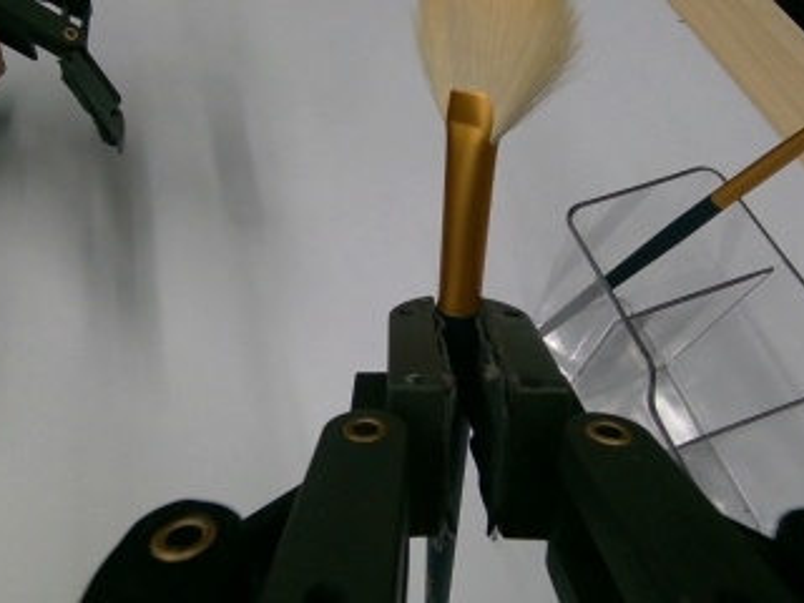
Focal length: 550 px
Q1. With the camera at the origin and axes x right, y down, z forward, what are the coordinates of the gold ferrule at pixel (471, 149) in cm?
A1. [1.1, -2.4, 8.5]

